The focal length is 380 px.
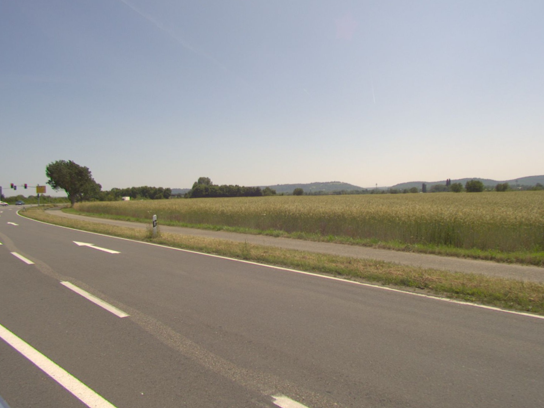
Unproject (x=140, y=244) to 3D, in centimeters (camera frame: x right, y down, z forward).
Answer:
(-500, 148, 1446)

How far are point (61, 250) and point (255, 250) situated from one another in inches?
251

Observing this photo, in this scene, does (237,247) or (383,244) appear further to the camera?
(383,244)

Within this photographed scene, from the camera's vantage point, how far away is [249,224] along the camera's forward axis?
70.4 feet

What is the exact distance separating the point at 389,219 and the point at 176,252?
7982 millimetres

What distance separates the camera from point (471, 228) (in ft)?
40.8

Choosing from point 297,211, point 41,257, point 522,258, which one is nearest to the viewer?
point 522,258

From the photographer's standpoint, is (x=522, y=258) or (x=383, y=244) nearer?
(x=522, y=258)

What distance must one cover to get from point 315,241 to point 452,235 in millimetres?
4870

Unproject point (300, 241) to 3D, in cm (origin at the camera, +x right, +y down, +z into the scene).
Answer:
(117, 148, 1552)

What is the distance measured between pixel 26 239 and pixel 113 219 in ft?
62.0

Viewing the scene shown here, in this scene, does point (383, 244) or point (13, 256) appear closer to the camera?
point (13, 256)

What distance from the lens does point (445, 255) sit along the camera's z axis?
10930 mm

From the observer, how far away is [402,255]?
36.2ft

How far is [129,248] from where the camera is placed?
1313 centimetres

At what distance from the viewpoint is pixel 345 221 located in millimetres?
16119

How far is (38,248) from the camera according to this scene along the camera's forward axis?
13.1m

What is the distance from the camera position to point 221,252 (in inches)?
452

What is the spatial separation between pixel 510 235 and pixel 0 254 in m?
15.5

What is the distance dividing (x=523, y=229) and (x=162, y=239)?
12696 millimetres

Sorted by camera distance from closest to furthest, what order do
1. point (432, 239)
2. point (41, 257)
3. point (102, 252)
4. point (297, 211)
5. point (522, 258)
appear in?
1. point (522, 258)
2. point (41, 257)
3. point (102, 252)
4. point (432, 239)
5. point (297, 211)

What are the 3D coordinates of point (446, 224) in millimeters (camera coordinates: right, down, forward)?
(6131, 713, 13190)

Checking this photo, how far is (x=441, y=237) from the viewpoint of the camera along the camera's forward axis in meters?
13.1
